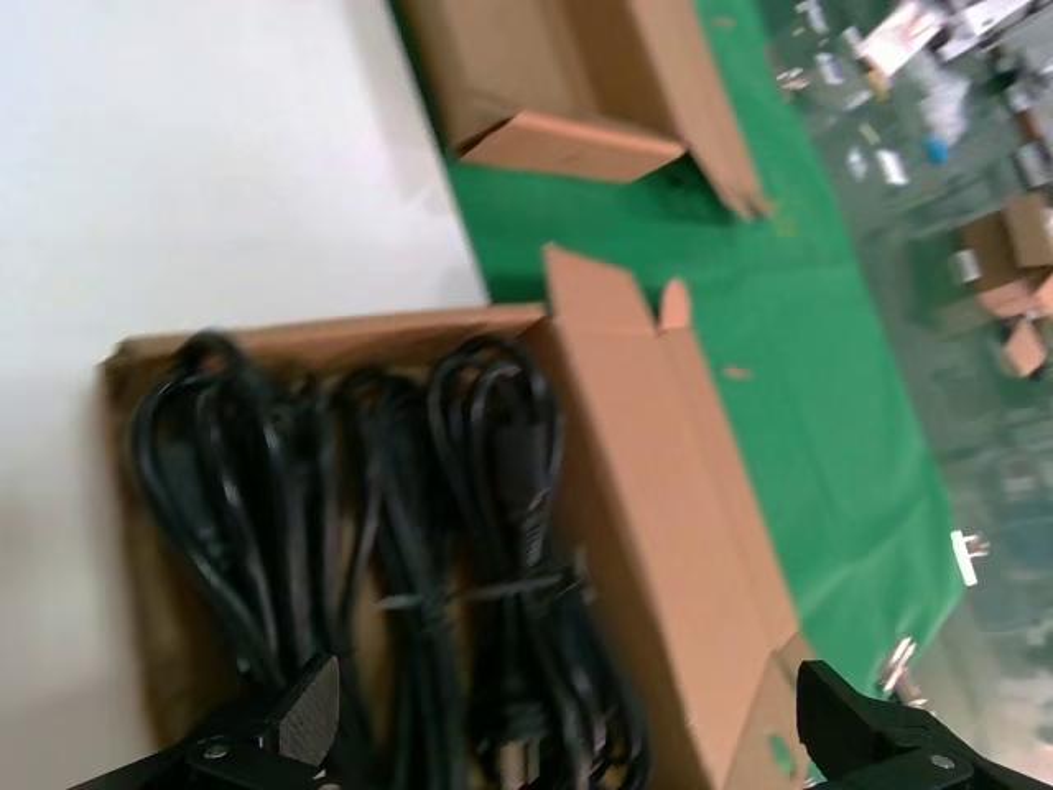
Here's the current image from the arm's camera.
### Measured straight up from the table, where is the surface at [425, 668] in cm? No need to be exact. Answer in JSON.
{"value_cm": 3}

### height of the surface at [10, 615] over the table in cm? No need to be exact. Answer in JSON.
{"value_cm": 0}

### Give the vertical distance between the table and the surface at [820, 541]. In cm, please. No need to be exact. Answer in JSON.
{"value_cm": 2}

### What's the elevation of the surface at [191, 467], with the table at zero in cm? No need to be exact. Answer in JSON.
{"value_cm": 4}

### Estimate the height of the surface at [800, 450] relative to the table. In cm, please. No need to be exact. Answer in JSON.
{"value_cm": 2}

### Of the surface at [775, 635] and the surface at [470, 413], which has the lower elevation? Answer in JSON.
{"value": "surface at [775, 635]"}

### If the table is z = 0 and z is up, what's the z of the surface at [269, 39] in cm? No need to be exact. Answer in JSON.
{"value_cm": 0}

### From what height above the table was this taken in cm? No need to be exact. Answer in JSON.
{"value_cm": 25}

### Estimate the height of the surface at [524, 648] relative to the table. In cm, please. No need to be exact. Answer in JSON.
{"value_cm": 5}

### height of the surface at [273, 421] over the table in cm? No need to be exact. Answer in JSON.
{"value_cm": 6}

